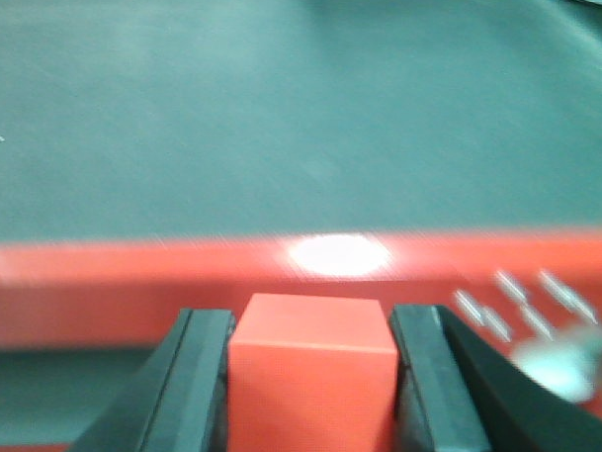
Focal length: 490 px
<question>What is the depth value of the magnetic block seen at (315, 383)?
[A] 21 mm
[B] 97 mm
[C] 45 mm</question>
<answer>B</answer>
<question>What is the depth value of the spot at (483, 380)?
[A] 219 mm
[B] 82 mm
[C] 358 mm
[D] 134 mm</question>
<answer>B</answer>
<question>What is the depth value of the spot at (574, 430)?
[A] 67 mm
[B] 43 mm</question>
<answer>A</answer>
<question>What is the depth value of the spot at (231, 171)?
[A] 277 mm
[B] 438 mm</question>
<answer>B</answer>
<question>What is the depth value of the spot at (407, 67)?
[A] 1279 mm
[B] 869 mm
[C] 1882 mm
[D] 590 mm</question>
<answer>D</answer>
